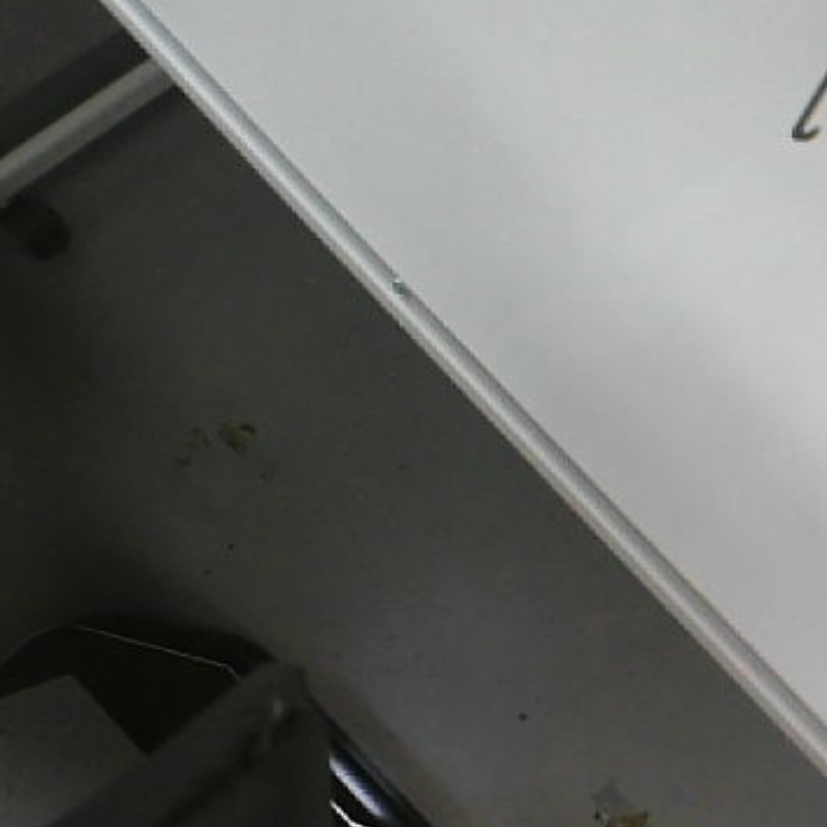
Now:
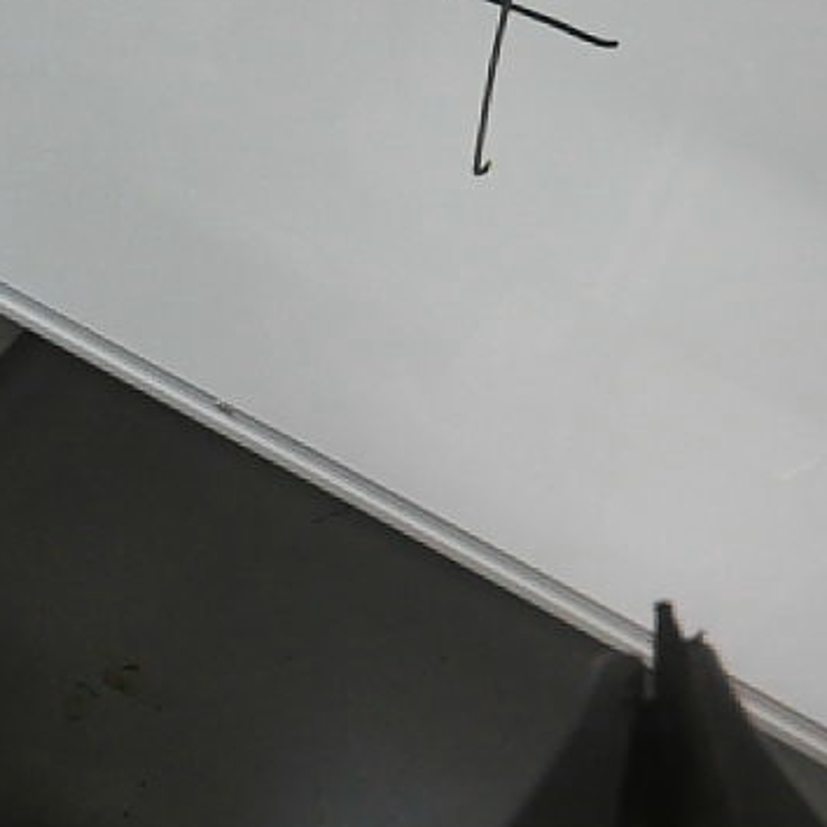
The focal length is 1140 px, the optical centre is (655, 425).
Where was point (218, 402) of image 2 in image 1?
[396, 281]
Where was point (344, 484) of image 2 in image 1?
[515, 424]
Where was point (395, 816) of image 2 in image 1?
[463, 657]
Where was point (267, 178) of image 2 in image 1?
[528, 50]
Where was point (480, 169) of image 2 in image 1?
[802, 134]
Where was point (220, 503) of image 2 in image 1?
hidden
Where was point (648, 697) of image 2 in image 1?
on the gripper
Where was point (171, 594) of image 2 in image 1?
[303, 366]
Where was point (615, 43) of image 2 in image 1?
out of view
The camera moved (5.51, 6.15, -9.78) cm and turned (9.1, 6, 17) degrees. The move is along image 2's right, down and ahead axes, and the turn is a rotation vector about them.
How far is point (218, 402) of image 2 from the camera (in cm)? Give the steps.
Same point in image 1: (396, 281)
Lens distortion: small
Without the rotation = (396, 281) rotated by (-9.1, -6, -17) degrees = (264, 561)
Shift in y = 561 - 402 = 159 px
Pixels from centre = 561 - 425 = 136 px
Depth = (focal length * move down - pixels from centre * move ahead) / shift = (1140 * 6.15 - 136 * (-9.78)) / 159 = (7011 - (-1330.08)) / 159 = 8341.08 / 159 = 52.5 cm
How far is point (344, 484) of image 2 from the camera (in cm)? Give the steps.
Same point in image 1: (515, 424)
Lens distortion: small
Without the rotation = (515, 424) rotated by (-9.1, -6, -17) degrees = (424, 666)
Shift in y = 666 - 484 = 182 px
Pixels from centre = 666 - 425 = 241 px
Depth = (focal length * move down - pixels from centre * move ahead) / shift = (1140 * 6.15 - 241 * (-9.78)) / 182 = (7011 - (-2356.98)) / 182 = 9367.98 / 182 = 51.5 cm
